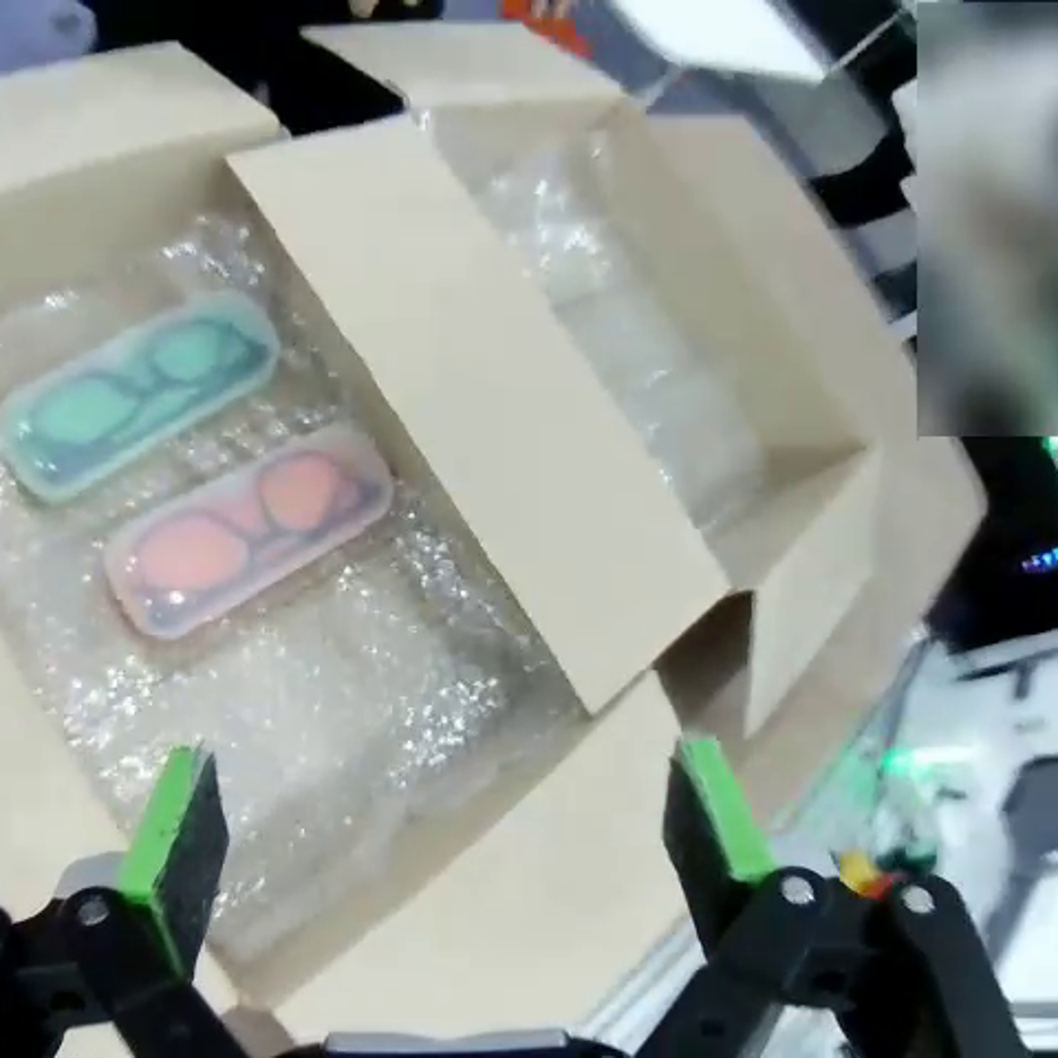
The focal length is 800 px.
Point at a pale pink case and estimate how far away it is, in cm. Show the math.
Location: (250, 532)
Endpoints: (118, 598), (381, 458)
Span in the image = √((381 − 118)² + (598 − 458)²) = 298 px
Real span ≈ 16.5 cm
Depth = focal length × real span / span in the image = 800 × 16.5 / 298 = 44.3 cm
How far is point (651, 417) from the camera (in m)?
0.58
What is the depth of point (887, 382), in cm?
83.0
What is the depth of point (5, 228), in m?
0.33
